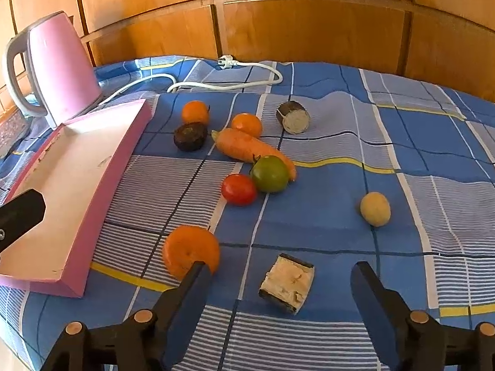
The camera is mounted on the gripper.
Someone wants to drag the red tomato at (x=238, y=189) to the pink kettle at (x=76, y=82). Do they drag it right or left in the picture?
Left
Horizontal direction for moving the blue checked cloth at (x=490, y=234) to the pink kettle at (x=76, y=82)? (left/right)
Left
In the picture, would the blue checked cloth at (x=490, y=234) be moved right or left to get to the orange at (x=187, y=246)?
Left
